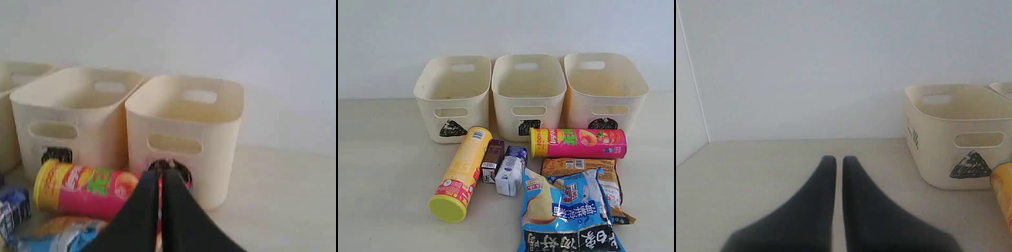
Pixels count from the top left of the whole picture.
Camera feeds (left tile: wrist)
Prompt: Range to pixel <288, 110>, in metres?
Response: That's 0.67 metres.

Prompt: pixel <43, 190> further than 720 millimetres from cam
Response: Nope.

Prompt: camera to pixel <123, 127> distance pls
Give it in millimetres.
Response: Looks like 523 millimetres.

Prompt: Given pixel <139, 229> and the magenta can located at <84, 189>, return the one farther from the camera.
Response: The magenta can located at <84, 189> is farther.

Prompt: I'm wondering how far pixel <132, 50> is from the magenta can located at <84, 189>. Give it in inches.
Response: Somewhere around 13 inches.

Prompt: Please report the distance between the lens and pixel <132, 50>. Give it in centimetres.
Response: About 66 centimetres.

